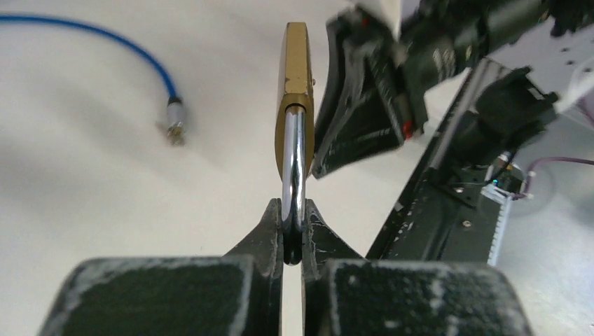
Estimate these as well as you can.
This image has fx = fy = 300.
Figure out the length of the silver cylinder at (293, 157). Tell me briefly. 4.6 cm.
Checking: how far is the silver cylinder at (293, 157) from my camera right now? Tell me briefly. 10.5 cm or so.
